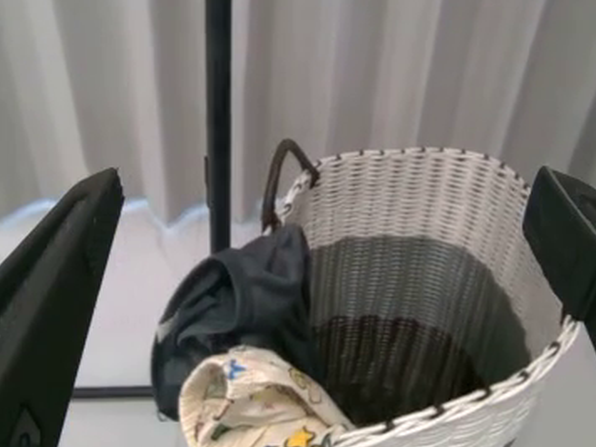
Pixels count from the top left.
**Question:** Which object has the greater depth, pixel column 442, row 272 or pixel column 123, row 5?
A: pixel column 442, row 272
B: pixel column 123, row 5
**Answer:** B

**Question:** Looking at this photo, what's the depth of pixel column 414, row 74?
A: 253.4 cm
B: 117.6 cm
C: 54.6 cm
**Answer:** B

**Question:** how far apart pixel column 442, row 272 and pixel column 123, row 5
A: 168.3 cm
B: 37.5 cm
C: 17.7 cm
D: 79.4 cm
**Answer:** D

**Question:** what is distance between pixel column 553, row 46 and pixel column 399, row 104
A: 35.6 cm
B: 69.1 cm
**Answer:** A

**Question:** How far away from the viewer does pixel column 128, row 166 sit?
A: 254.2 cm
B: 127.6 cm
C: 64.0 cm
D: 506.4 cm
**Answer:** B

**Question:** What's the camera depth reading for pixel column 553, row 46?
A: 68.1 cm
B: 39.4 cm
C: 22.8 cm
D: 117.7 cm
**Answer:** D

